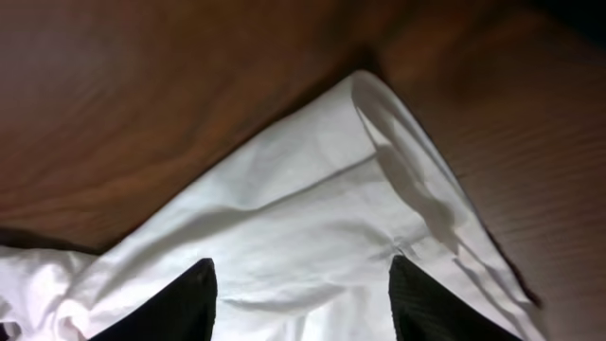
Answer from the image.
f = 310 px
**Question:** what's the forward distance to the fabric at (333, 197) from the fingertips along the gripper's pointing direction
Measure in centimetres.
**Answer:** Around 6.4 cm to go.

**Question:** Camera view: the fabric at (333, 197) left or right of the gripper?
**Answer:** Looks like right.

